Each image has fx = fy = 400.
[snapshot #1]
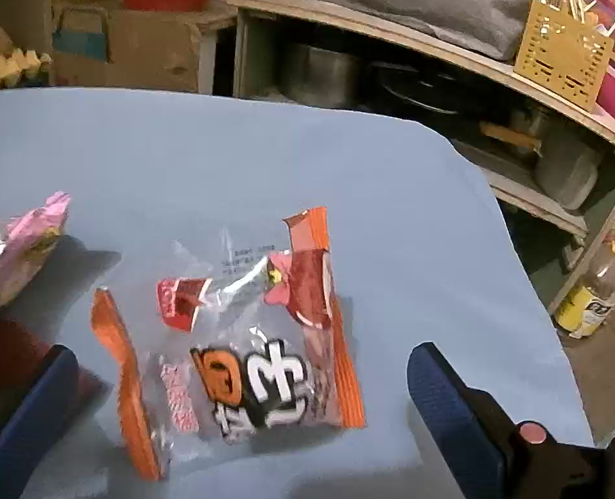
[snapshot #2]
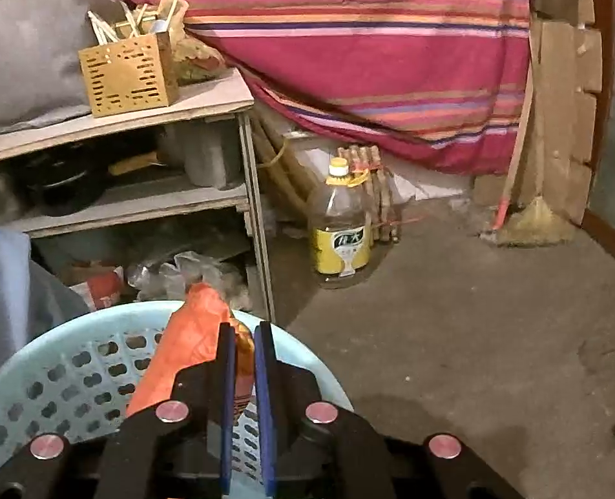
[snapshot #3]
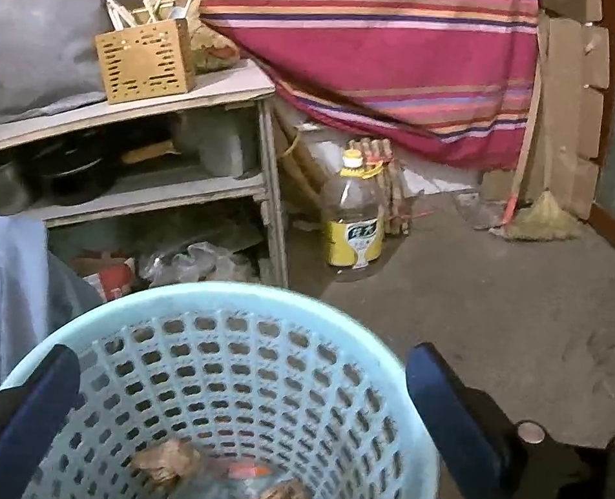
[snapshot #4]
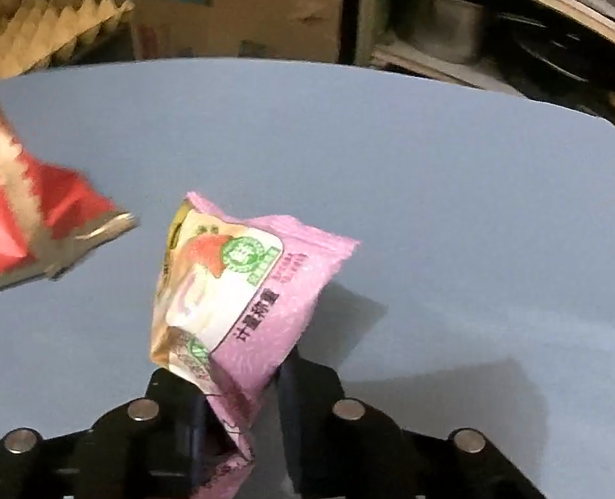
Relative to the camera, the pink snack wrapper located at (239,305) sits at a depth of 10 cm.
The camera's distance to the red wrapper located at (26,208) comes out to 13 cm.
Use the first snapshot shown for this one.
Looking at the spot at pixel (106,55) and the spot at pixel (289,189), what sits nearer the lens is the spot at pixel (289,189).
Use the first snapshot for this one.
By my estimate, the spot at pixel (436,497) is 13 cm from the camera.
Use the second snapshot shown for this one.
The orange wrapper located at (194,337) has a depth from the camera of 13 cm.
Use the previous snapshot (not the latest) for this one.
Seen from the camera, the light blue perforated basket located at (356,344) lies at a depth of 24 cm.
